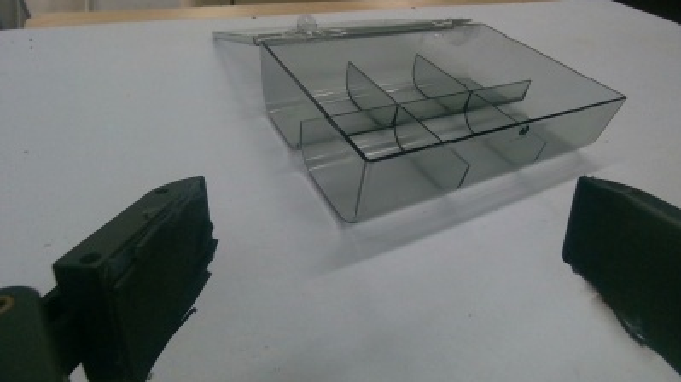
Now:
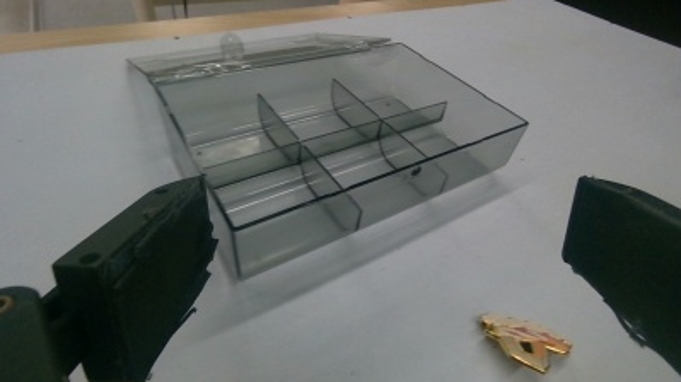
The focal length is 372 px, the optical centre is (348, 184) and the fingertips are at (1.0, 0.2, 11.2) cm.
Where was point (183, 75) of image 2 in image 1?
[288, 36]
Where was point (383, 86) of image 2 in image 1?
[462, 66]
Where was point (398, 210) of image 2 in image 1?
[491, 176]
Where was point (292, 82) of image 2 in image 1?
[380, 54]
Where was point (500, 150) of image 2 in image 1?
[595, 124]
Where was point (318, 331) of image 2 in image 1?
[429, 276]
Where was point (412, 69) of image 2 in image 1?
[494, 48]
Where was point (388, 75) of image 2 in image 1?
[469, 55]
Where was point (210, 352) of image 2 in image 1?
[330, 285]
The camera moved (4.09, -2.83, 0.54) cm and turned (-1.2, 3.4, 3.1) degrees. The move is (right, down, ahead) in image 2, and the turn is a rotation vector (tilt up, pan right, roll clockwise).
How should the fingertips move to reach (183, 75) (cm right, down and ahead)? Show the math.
Match in image 1: (288, 36)
Lens distortion: small
With the camera's turn undone = (288, 36) rotated by (1.2, -3.4, -3.1) degrees = (256, 29)
Parallax in x = 256 - 183 = 73 px
Pixels from centre = 256 - 348 = -92 px
Depth = (focal length × move right - pixels from centre × move ahead) / parallax = (372 × 4.09 - (-92) × 0.54) / 73 = (1521.48 - (-49.68)) / 73 = 1571.16 / 73 = 21.5 cm
Right of the camera = (x - centre x) × depth / focal length = (183 - 348) × 21.5 / 372 = -9.5 cm
Down from the camera = (y - centre y) × depth / focal length = (75 - 184) × 21.5 / 372 = -6.3 cm
From the fingertips = (right, down, depth) - fingertips = (-9.5, -6.3, 21.5) - (1.0, 0.2, 11.2) = (-10.5, -6.5, 10.3) cm
Between the fingers? no
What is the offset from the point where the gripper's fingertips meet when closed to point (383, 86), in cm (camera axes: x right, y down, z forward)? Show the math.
Match in image 1: (462, 66)
Lens distortion: small
With the camera's turn undone = (462, 66) rotated by (1.2, -3.4, -3.1) degrees = (432, 54)
Parallax in x = 432 - 383 = 49 px
Pixels from centre = 432 - 348 = 84 px
Depth = (focal length × move right - pixels from centre × move ahead) / parallax = (372 × 4.09 - 84 × 0.54) / 49 = (1521.48 - 45.36) / 49 = 1476.12 / 49 = 30.1 cm
Right of the camera = (x - centre x) × depth / focal length = (383 - 348) × 30.1 / 372 = 2.8 cm
Down from the camera = (y - centre y) × depth / focal length = (86 - 184) × 30.1 / 372 = -7.9 cm
From the fingertips = (right, down, depth) - fingertips = (2.8, -7.9, 30.1) - (1.0, 0.2, 11.2) = (1.8, -8.1, 18.9) cm
Between the fingers? no
